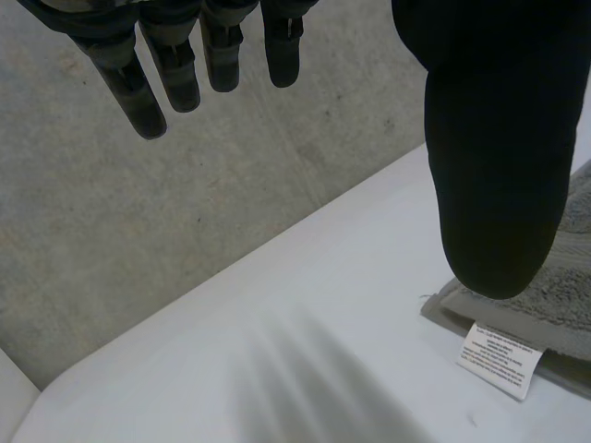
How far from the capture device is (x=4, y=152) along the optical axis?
0.535 meters

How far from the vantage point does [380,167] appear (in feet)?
2.440

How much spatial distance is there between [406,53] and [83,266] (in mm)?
725

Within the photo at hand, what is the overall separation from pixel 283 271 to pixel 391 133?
0.403 m

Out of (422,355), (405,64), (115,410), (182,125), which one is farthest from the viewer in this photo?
(405,64)

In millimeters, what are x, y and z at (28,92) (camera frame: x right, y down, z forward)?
(-400, -197, 536)

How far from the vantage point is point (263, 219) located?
0.677m

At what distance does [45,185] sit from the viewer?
1.827 ft

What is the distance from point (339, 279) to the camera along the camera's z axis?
413mm

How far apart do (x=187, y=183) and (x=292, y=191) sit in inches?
7.51

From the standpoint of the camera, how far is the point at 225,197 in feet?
2.131

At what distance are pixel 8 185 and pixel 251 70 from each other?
424 mm

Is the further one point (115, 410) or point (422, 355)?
point (115, 410)

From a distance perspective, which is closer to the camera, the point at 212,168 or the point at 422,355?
the point at 422,355

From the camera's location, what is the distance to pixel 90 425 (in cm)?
39.8

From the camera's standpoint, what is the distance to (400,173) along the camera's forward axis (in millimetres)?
648

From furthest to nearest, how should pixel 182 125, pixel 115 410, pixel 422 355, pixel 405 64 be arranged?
pixel 405 64 > pixel 182 125 > pixel 115 410 > pixel 422 355

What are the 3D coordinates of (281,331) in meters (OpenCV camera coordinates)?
(-0.016, 0.112, 0.380)

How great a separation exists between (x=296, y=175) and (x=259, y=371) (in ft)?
1.382

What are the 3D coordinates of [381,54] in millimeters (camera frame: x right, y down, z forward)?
(170, -337, 715)

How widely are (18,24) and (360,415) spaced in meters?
0.673

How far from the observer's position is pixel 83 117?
1.845 ft

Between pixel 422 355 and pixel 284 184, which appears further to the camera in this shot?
pixel 284 184
